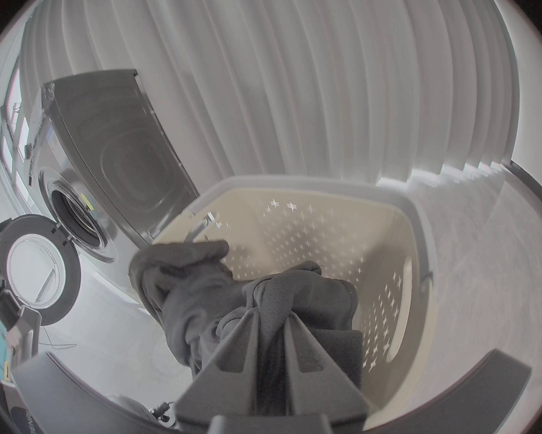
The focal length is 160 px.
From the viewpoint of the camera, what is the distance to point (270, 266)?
50.9cm

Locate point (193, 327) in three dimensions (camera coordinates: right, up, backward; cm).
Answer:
(-7.7, -10.8, -13.1)

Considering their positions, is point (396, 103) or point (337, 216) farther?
point (396, 103)

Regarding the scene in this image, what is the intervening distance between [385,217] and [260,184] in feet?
0.760

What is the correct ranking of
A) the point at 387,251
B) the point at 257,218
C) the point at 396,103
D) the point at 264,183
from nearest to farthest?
1. the point at 387,251
2. the point at 264,183
3. the point at 257,218
4. the point at 396,103

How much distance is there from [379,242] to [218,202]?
326 mm

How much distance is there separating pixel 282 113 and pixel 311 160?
0.785 ft

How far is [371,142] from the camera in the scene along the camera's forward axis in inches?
22.69

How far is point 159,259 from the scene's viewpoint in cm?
19.8

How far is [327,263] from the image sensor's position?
14.39 inches

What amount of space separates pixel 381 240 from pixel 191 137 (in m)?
0.751

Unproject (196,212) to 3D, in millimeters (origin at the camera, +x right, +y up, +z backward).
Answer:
(-158, 10, -328)

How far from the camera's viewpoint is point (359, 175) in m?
0.691

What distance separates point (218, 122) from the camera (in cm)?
55.2

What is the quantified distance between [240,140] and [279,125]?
0.180m

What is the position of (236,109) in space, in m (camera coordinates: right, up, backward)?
(-0.137, 0.429, -0.573)

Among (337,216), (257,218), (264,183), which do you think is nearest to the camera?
(337,216)

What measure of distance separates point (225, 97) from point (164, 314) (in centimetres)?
68.5

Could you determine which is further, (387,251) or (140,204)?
(140,204)

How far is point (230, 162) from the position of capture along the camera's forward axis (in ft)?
2.125

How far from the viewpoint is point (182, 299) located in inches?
6.22

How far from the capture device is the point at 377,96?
46.5 cm
